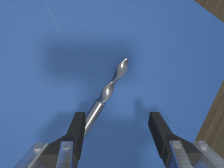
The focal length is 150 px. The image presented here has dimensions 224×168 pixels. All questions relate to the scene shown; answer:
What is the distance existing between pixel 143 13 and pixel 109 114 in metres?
0.12

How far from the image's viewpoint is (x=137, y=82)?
169mm

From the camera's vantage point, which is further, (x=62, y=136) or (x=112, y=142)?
(x=112, y=142)

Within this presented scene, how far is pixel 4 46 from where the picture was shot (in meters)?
0.12

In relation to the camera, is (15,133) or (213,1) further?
(213,1)

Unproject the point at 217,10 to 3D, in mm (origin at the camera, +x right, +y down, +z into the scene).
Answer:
(780, -539, 1073)

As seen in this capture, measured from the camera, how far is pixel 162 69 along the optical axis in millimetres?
175

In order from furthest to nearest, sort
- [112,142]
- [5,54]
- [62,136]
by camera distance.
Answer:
1. [112,142]
2. [62,136]
3. [5,54]

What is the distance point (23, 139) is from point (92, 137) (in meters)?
0.07

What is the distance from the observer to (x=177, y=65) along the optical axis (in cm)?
18.0

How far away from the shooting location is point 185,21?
0.17m

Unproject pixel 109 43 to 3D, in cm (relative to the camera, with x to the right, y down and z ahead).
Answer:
(-0.3, -4.2, 15.0)

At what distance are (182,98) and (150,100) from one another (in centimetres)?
4.9

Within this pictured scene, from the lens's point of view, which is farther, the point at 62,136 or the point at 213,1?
the point at 213,1

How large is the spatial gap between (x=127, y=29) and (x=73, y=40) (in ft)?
0.18

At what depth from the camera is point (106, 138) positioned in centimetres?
17.2

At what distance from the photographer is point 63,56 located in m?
0.14

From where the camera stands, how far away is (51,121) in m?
0.15

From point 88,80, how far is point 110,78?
2.4 cm

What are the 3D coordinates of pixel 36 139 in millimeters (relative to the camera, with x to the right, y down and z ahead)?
(-77, 56, 148)

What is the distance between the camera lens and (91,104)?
0.517 ft

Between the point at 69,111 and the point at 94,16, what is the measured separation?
99mm

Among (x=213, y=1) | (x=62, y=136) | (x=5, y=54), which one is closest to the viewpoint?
(x=5, y=54)
